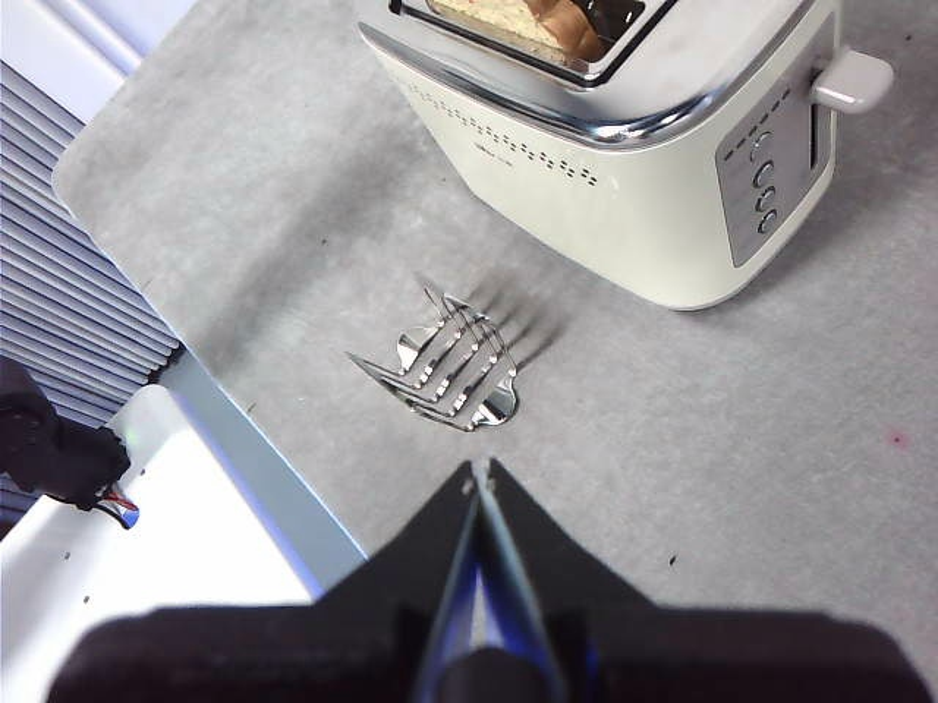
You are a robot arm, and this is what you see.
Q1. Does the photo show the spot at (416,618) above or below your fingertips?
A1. In the photo, the spot at (416,618) is below the fingertips.

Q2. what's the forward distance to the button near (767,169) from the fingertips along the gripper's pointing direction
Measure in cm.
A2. Something like 22.6 cm.

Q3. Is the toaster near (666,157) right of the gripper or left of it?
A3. Right, that's it.

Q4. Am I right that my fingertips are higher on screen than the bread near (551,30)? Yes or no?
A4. No.

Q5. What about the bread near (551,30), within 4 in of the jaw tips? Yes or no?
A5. No

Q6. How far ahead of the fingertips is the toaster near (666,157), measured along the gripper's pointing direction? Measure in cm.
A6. The toaster near (666,157): 18.5 cm.

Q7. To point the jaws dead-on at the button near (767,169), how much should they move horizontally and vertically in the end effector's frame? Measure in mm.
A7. Move the gripper 138 mm right and 37 mm up.

